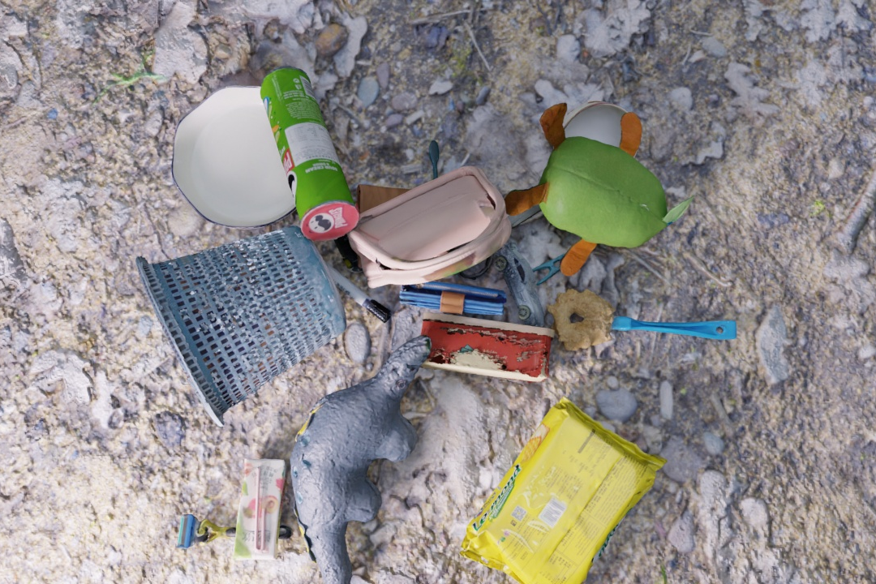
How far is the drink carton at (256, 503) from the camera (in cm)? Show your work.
Edge pixels: (265, 459), (254, 560)
Actual size parallel to the image plane ~ 12.8 cm
Apparent size = sqrt((265 - 254)**2 + (560 - 459)**2) = 102 px
Focal length ~ 740 px
Depth = focal length * actual size / apparent size = 740 * 12.8 / 102 = 92.9 cm
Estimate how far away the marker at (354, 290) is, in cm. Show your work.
Edge pixels: (329, 272), (390, 319)
Actual size parallel to the image plane ~ 10.4 cm
Apparent size = sqrt((390 - 329)**2 + (319 - 272)**2) = 77 px
Depth = focal length * actual size / apparent size = 740 * 10.4 / 77 = 99.9 cm
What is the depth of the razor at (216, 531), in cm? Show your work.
Edge pixels: (178, 531), (292, 531)
Actual size parallel to the image plane ~ 14.7 cm
Apparent size = 292 - 178 = 114 px
Depth = focal length * actual size / apparent size = 740 * 14.7 / 114 = 95.4 cm
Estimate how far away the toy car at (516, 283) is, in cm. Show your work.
Edge pixels: (504, 245), (541, 326)
Actual size parallel to the image plane ~ 11.8 cm
Apparent size = sqrt((541 - 504)**2 + (326 - 245)**2) = 89 px
Depth = focal length * actual size / apparent size = 740 * 11.8 / 89 = 98.1 cm
